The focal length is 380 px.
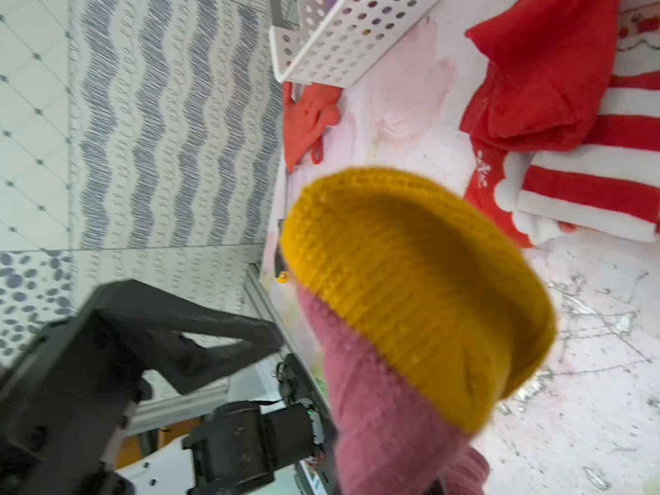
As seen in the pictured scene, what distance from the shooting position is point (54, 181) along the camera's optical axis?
0.53 meters

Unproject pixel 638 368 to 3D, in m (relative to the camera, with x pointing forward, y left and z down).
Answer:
(0.194, -0.174, 0.064)

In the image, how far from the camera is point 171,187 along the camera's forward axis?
59.7 centimetres

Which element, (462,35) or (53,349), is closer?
(53,349)

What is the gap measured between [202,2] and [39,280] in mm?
416

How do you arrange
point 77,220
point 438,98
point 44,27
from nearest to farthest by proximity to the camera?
point 438,98 → point 44,27 → point 77,220

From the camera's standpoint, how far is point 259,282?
68.4cm

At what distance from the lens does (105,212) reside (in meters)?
0.57

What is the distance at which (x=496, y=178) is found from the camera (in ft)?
0.80

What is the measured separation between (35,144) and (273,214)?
29.4 centimetres

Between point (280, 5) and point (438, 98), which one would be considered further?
point (280, 5)

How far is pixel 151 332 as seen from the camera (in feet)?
0.63

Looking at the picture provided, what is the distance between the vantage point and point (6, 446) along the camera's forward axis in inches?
5.88

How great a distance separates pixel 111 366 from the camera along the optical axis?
192 mm

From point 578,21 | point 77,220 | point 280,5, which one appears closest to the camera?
point 578,21

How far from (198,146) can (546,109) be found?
51.1 cm

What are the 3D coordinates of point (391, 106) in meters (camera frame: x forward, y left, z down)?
(0.367, -0.062, -0.131)

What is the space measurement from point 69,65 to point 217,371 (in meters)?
0.45

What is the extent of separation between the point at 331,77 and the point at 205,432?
15.13 inches

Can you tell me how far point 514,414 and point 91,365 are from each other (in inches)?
10.13

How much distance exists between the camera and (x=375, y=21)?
1.050 ft

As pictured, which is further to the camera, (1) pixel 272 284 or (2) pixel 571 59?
(1) pixel 272 284

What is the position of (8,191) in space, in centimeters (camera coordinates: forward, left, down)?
(51.4, 38.5, -6.5)
